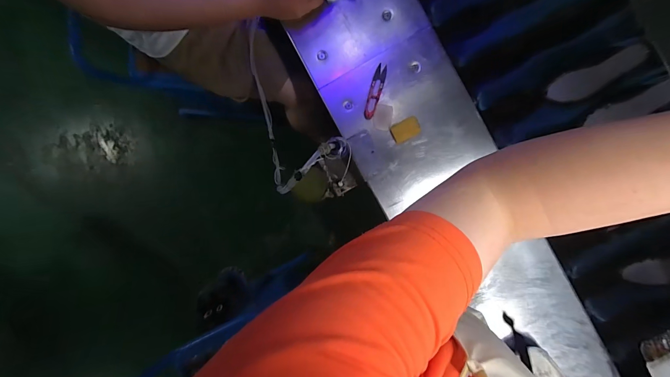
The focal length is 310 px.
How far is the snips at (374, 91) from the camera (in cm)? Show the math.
Opposite edges: (381, 64), (365, 119)
Physical size ≈ 10.5 cm
Size in the image = √((381 − 365)² + (119 − 64)²) = 57 px
Depth = focal length × physical size / size in the image = 310 × 10.5 / 57 = 57.1 cm
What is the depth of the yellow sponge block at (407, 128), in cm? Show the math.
Opposite edges: (392, 137), (419, 123)
Physical size ≈ 5.6 cm
Size in the image = √((419 − 392)² + (137 − 123)²) = 30 px
Depth = focal length × physical size / size in the image = 310 × 5.6 / 30 = 57.9 cm
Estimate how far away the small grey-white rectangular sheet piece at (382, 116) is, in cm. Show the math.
Opposite edges: (382, 103), (382, 130)
Physical size ≈ 5.0 cm
Size in the image = 130 − 103 = 27 px
Depth = focal length × physical size / size in the image = 310 × 5.0 / 27 = 57.4 cm
